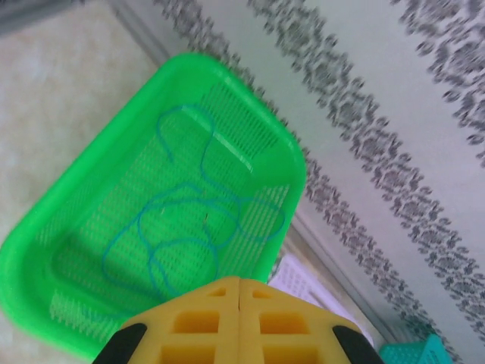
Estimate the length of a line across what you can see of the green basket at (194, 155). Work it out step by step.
Actual size ≈ 37.7 cm
Edges: (57, 343), (269, 111)
Apparent size = √((269 - 57)² + (343 - 111)²) = 314 px
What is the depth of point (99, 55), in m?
0.429
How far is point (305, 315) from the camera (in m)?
0.070
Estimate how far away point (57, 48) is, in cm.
39.8
